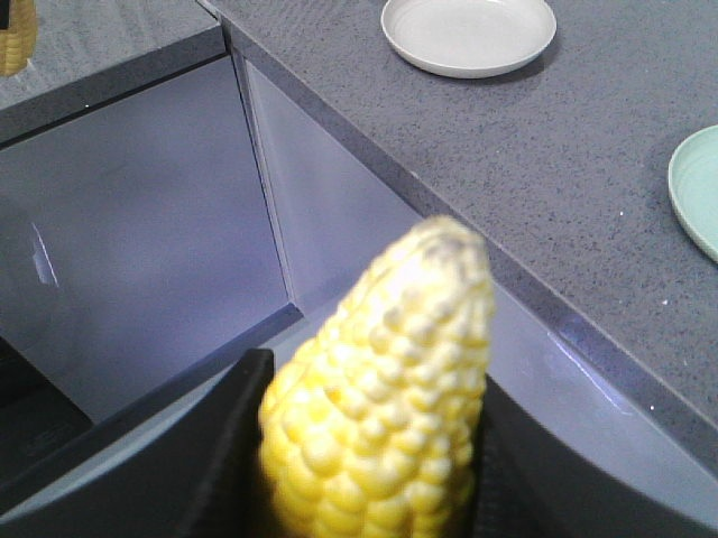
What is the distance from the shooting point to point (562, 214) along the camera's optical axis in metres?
0.503

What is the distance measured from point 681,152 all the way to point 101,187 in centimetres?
71.9

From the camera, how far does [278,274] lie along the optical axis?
1.258 m

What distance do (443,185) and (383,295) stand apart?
1.487 ft

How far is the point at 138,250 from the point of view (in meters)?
0.919

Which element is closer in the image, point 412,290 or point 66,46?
point 412,290

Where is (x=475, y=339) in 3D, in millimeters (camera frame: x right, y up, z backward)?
(19, -14, -89)

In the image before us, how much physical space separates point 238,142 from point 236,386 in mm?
827

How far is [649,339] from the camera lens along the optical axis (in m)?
0.424

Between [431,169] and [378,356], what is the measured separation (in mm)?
473

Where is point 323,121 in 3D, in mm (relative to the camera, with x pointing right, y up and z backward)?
(-41, 149, -646)

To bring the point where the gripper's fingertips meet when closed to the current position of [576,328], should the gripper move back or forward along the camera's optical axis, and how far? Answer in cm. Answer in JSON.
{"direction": "forward", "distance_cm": 33.0}

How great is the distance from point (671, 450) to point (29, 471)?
1.298 m

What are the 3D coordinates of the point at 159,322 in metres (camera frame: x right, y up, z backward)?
(-0.388, -0.142, -1.088)

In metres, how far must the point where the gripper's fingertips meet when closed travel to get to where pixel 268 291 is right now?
1.190

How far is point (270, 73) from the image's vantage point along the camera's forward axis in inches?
27.35

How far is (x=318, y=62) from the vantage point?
66.1 centimetres

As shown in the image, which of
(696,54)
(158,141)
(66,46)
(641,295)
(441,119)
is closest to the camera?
(641,295)

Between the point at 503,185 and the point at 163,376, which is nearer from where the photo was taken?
the point at 503,185

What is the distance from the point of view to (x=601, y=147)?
55.3 centimetres

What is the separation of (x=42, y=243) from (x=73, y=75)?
0.269 m

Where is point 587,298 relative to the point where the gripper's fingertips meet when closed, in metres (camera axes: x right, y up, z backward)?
(0.182, -0.009, -0.325)

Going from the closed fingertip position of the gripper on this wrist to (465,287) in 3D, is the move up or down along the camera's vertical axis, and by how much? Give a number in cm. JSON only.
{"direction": "up", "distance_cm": 2.4}

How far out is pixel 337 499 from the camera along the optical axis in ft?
0.272

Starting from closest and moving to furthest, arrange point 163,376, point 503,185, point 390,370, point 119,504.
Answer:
point 119,504, point 390,370, point 503,185, point 163,376

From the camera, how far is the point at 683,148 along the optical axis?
20.30 inches

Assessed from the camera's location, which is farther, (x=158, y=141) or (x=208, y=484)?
(x=158, y=141)
